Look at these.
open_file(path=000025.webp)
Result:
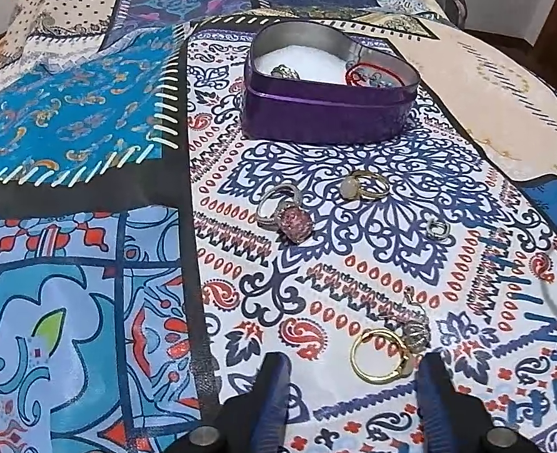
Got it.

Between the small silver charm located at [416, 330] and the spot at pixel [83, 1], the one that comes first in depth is the small silver charm located at [416, 330].
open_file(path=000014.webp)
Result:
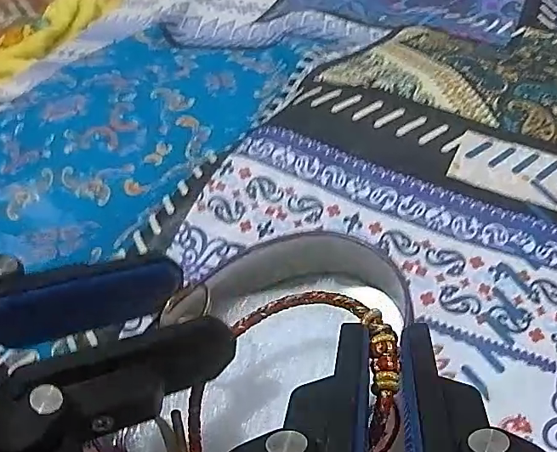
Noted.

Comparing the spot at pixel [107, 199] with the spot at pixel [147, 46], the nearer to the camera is the spot at pixel [107, 199].
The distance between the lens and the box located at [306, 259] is 15.8 cm.
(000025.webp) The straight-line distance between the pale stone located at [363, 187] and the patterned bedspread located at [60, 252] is 13.4 cm.
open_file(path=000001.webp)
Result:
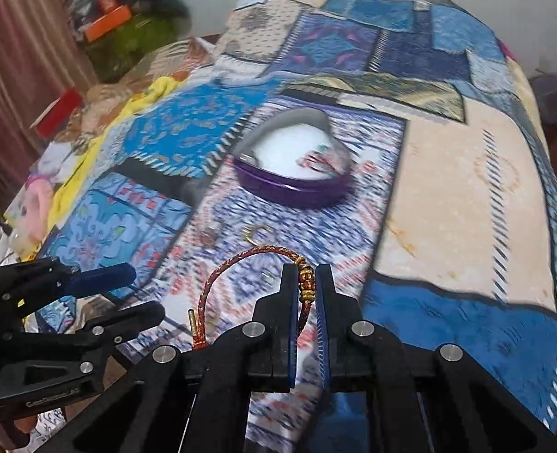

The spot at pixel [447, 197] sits 21.6 cm from the camera.
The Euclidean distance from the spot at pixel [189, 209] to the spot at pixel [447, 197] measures 23.5 cm.
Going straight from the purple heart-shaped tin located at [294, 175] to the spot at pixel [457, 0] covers 143.5 cm.
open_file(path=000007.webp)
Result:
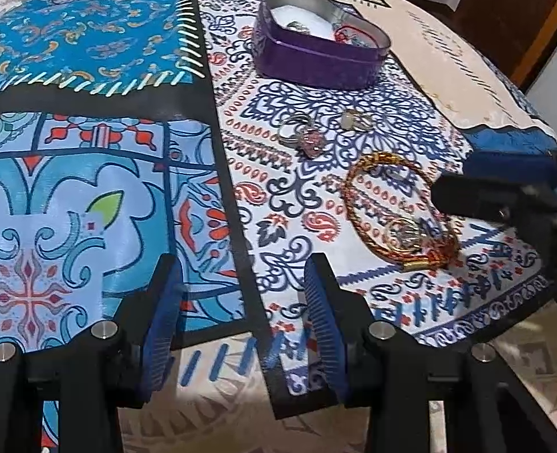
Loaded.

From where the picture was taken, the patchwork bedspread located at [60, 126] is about 14.2 cm away.
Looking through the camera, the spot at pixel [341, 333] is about 8.4 cm away.
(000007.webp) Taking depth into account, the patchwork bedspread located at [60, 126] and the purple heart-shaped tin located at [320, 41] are 15.1 cm apart.
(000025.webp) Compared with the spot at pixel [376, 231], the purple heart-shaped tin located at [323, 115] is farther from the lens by 2.5 cm.
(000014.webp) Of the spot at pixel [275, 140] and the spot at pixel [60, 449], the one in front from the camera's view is the spot at pixel [60, 449].
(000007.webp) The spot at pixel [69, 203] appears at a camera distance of 13.0 cm.
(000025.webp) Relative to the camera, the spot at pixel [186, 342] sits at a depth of 13.2 cm.
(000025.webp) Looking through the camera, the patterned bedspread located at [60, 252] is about 14.0 cm away.
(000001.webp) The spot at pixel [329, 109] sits 30.2 cm from the camera.
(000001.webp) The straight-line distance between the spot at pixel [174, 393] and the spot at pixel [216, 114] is 35.5 cm.
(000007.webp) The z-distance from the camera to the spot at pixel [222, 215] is 16.0 cm.
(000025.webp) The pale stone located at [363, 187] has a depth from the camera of 17.0 cm.
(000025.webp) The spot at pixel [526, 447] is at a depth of 5.5 cm.
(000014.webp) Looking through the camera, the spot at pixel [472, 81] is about 22.4 cm away.
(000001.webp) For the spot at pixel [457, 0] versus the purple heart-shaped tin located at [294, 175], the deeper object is the spot at pixel [457, 0].
